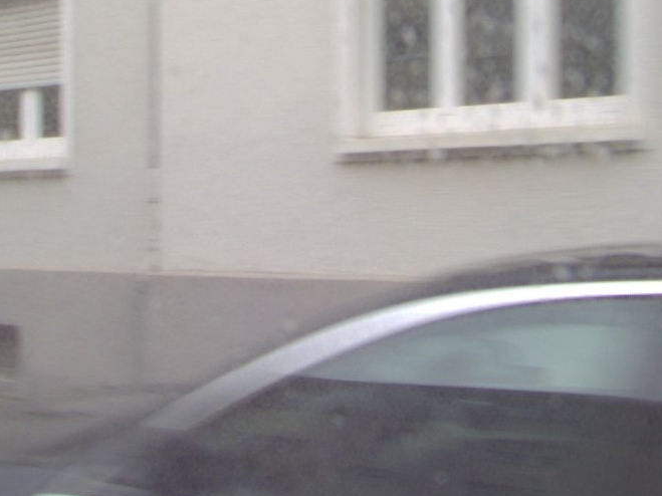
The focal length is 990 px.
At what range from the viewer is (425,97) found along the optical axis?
27.0 meters

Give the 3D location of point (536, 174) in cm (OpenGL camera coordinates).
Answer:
(114, 40, -564)

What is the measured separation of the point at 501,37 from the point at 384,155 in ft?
68.6

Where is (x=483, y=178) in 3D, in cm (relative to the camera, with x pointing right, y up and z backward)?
(87, 39, -578)

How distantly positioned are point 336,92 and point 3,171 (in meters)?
3.11

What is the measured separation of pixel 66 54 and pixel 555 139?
3.95 m

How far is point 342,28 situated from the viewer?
6173 mm

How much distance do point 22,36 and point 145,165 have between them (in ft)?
5.89

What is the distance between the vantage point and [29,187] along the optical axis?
7706mm

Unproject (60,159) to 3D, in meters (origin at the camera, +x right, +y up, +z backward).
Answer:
(-2.20, 0.69, -7.84)

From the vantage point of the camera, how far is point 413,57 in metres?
27.3

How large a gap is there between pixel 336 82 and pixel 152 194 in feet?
5.74

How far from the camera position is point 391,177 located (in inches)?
238

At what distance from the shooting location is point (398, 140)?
6.20 metres

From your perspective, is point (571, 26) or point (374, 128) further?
point (374, 128)

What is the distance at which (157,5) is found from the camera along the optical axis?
694 centimetres

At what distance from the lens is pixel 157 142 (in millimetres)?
6929

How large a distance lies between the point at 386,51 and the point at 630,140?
168 centimetres

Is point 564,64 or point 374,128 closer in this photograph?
point 564,64

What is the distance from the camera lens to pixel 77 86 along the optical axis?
24.5 ft
